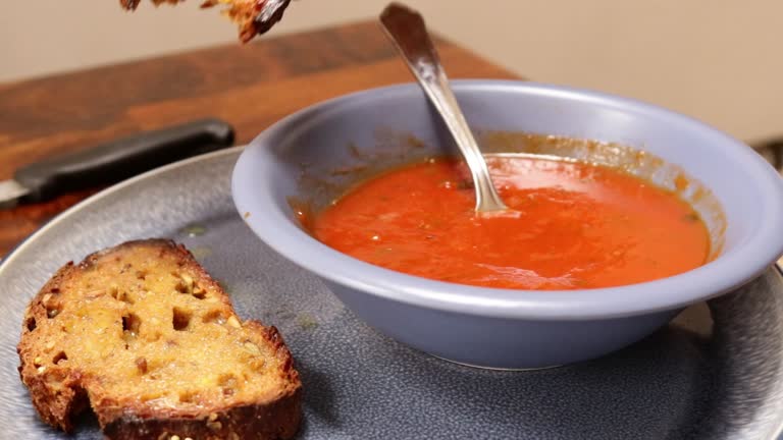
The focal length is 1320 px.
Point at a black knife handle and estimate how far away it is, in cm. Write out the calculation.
Position in the image: (121, 158)
Opposite edges: (21, 184), (231, 127)
Size in pixels = √((231 - 21)² + (184 - 127)²) = 218 px
Real size ≈ 9.5 cm
Distance from the camera = focal length · real size / size in pixels = 1320 · 9.5 / 218 = 57.5 cm
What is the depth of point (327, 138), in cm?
52.7
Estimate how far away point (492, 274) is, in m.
0.466
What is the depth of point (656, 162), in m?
0.529
